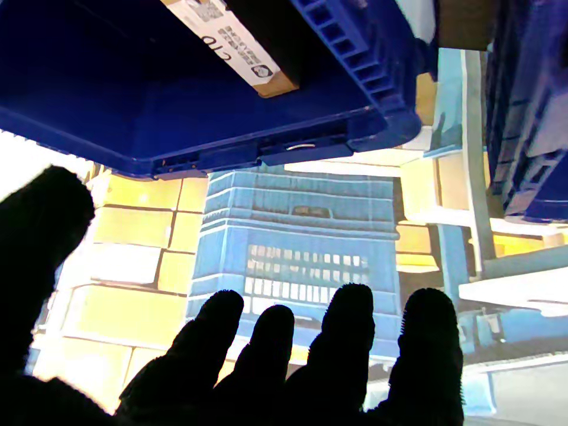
Depth estimate for the point at x=284, y=182, please. [mm] Tell me briefly.
Answer:
340 millimetres.
What is the distance between the camera and the white printed label at x=229, y=36? [mm] Tell me briefly.
Answer:
Approximately 169 millimetres.
Work out how far the point at x=100, y=327 is from the camera's viewpoint. [mm] Tell me briefly.
Answer:
Around 283 millimetres.
Estimate how far from the lens the point at x=451, y=216 is. [mm] Answer in a sentence.
Answer:
Its depth is about 332 millimetres.
How far apart, point to point, are the point at x=148, y=163 and the white printed label at x=229, y=36? [mm] Tell me briefly.
Answer:
About 188 millimetres apart.
Depth to the point at x=148, y=163, please. [mm] Tell me briefly.
Answer:
Approximately 316 millimetres.
